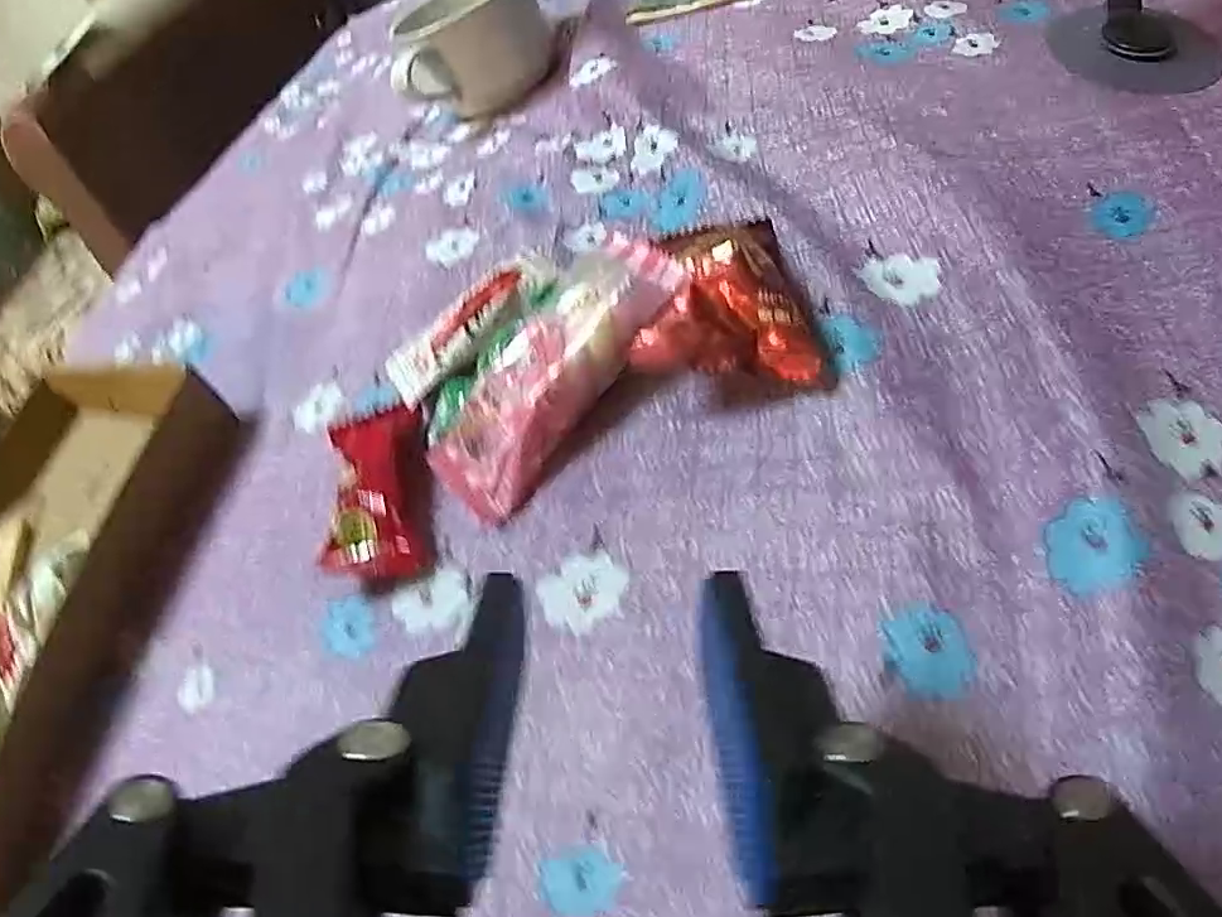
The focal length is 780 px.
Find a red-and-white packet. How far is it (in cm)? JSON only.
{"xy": [568, 348], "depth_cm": 22.0}
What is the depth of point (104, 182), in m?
1.161
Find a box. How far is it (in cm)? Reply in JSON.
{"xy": [98, 439], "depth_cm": 36.3}
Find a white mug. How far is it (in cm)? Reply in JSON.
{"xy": [471, 46], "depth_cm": 37.0}
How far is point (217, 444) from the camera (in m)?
0.305
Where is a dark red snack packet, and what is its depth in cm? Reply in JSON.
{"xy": [372, 536], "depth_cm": 22.2}
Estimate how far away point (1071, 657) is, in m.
0.136
